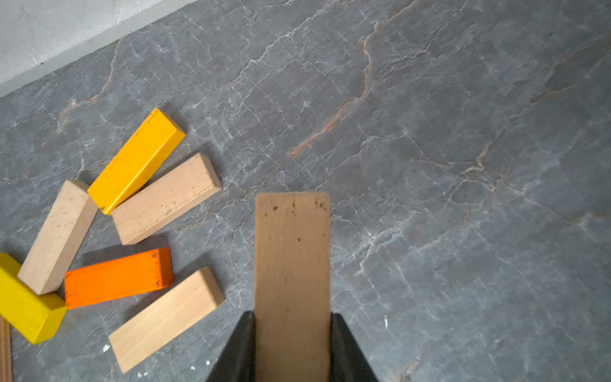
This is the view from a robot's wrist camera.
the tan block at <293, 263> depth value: 8.2 cm
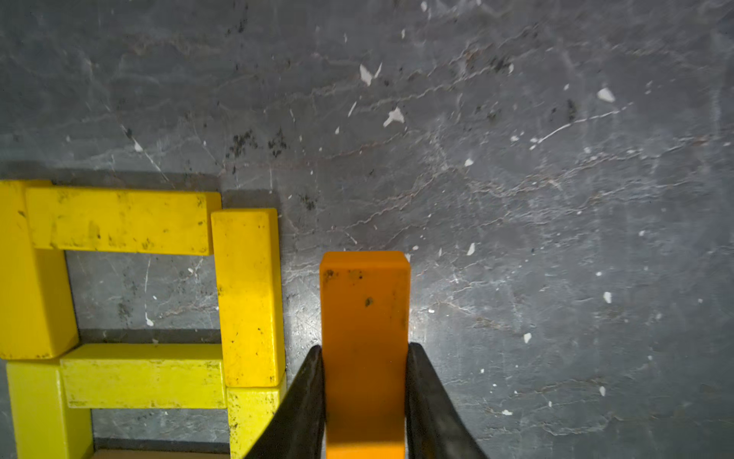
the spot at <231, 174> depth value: 13.8 cm
